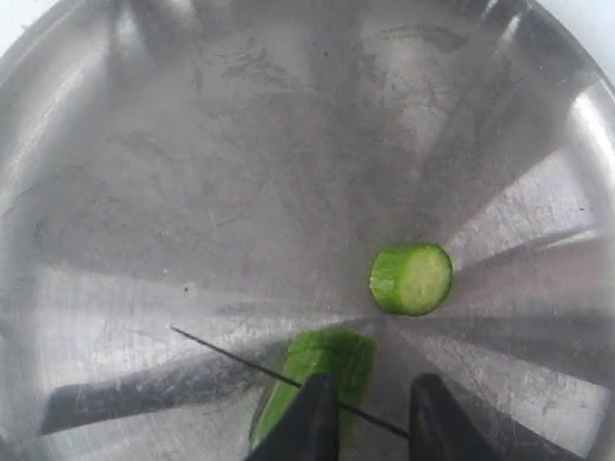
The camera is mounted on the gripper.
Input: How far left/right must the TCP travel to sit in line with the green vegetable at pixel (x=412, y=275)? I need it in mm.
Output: That's 12mm right.
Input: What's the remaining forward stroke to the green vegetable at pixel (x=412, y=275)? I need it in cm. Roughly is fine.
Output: 6cm in the pointing direction.
